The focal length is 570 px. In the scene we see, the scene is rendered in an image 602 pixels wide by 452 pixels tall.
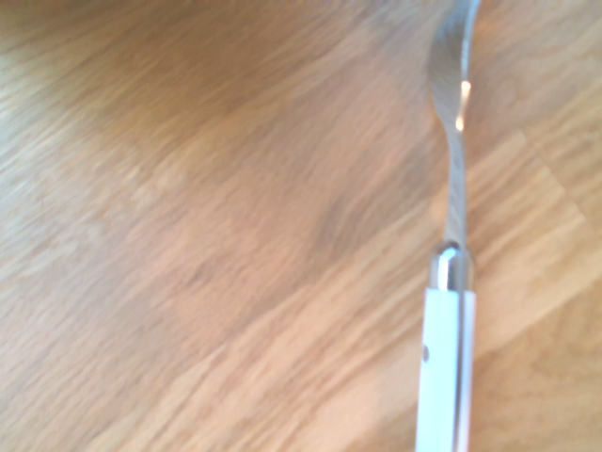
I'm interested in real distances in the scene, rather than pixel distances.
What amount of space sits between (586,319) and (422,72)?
0.091 metres

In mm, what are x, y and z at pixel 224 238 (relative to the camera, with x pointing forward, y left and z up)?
(176, 24, -3)

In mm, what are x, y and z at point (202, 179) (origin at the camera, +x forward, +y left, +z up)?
(177, 31, 15)

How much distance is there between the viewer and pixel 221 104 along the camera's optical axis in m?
0.179

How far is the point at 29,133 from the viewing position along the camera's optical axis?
178 mm

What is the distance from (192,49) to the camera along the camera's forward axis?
0.589 feet

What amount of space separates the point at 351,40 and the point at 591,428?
13.9 cm

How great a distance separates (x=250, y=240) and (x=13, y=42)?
97mm

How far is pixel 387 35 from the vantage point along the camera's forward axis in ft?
0.590

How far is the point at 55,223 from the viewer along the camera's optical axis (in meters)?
0.177

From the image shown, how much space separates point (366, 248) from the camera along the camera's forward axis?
17.6 centimetres

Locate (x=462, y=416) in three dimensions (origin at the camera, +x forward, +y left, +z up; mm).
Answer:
(167, -47, -55)

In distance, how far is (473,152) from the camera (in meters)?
0.177

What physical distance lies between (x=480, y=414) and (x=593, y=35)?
0.122 m

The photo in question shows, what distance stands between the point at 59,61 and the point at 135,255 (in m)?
0.065

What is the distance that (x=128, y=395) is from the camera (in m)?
0.174

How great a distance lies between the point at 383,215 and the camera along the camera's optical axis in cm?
17.7

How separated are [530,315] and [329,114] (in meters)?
0.087
